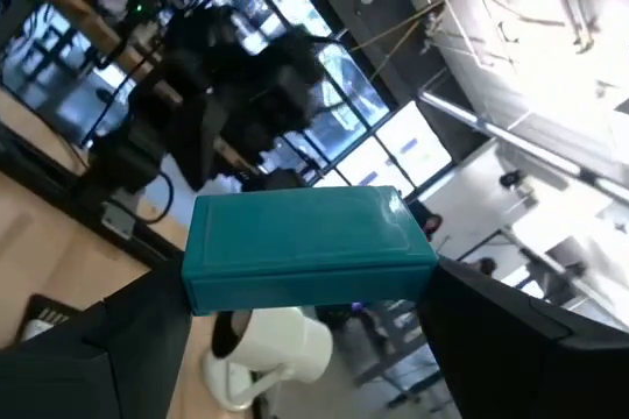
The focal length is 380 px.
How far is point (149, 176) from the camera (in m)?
0.54
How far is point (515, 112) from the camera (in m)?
4.01
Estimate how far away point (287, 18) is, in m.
3.92
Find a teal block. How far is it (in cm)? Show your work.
Pixel: (305, 249)
Opposite edges: (184, 256), (426, 240)
Apparent span = √((426 - 184)² + (256 - 240)²) = 243 px
Physical span ≈ 6.2 cm
Depth = focal length × physical span / apparent span = 380 × 6.2 / 243 = 9.7 cm
